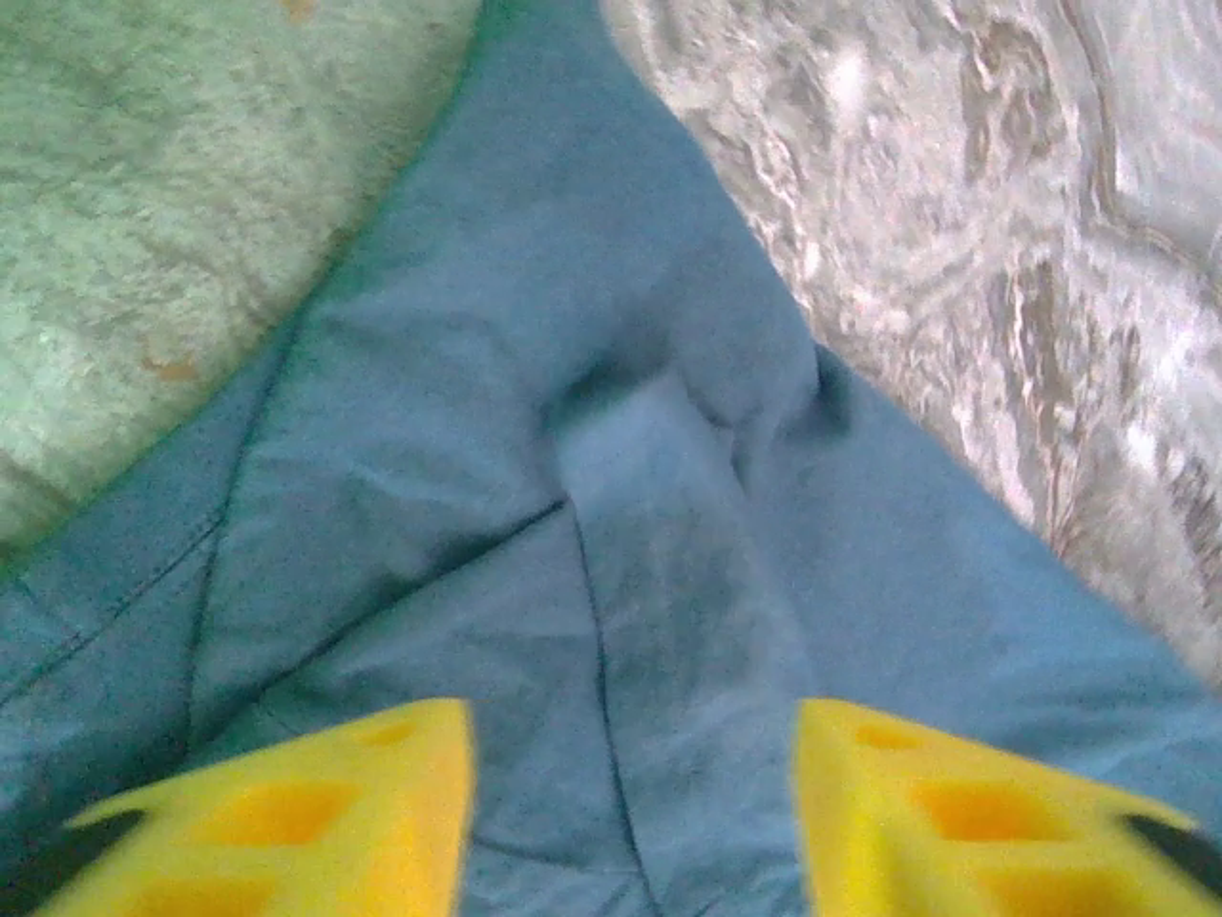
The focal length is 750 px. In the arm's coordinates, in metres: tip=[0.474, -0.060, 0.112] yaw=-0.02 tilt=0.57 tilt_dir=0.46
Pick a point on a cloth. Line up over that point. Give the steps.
Cloth: pixel (548, 469)
Going straight down, the gripper lands at: (440, 554)
Offset right in the image ~ 0.027 m
Offset up in the image ~ 0.017 m
Image right, in the arm's axes = (cos(yaw), sin(yaw)) = (cos(-0.02), sin(-0.02)) = (1.000, -0.020)
Image up, in the arm's axes = (-sin(yaw), cos(yaw)) = (0.020, 1.000)
Move = offset right * image right + offset up * image up = 0.027 * (1.000, -0.020) + 0.017 * (0.020, 1.000) = (0.027, 0.016) m
New position = tip + move = (0.474, -0.060) + (0.027, 0.016) = (0.501, -0.044) m
Distance to move = sqrt(0.027**2 + 0.016**2) = 0.031 m
Already lined up (within 0.02 m)? 0.031 >= 0.02, so no
